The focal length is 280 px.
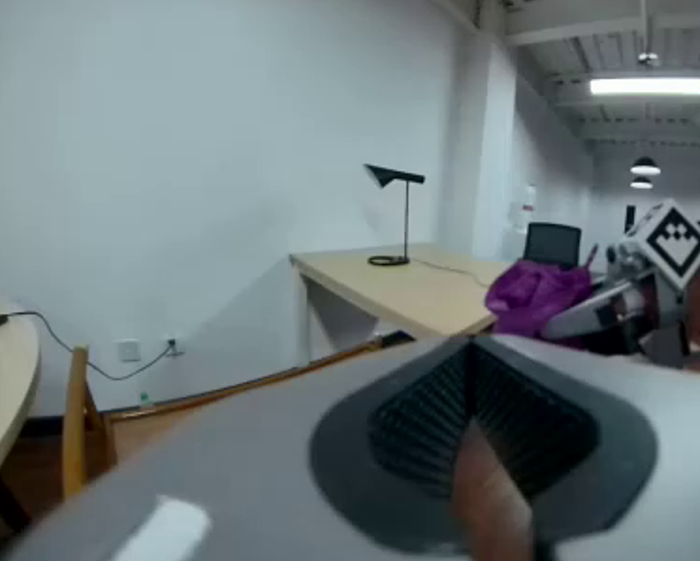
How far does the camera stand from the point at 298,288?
158.3 centimetres

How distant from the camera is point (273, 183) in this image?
4.354 ft

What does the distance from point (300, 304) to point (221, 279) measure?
42.9 cm

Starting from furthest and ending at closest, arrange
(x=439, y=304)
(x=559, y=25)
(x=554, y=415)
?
(x=559, y=25) → (x=439, y=304) → (x=554, y=415)

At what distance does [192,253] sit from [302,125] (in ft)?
2.485

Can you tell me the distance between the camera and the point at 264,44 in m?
1.028

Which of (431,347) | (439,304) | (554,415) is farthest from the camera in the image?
(439,304)

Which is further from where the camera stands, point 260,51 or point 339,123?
point 339,123

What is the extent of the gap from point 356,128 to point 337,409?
160.4 cm

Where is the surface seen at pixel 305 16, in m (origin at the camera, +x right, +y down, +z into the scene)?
(-0.318, -1.218, 1.039)

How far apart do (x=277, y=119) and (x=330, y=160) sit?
1.133 ft

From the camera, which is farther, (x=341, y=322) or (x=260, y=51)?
(x=341, y=322)

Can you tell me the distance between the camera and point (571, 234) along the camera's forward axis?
6.657 ft

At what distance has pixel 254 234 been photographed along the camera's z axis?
1.369 meters

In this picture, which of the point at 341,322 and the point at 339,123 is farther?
the point at 341,322

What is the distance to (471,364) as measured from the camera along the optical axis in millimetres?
108

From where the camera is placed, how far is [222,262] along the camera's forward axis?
1.332m

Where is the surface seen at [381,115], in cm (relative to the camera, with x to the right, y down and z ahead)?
(13.7, -95.3, 148.7)

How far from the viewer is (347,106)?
1.358 m

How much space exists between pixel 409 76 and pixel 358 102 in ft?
1.494

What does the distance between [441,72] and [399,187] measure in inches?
36.63

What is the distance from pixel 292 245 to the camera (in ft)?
4.887

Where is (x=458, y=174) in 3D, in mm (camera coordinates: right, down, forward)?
(843, -839, 2044)
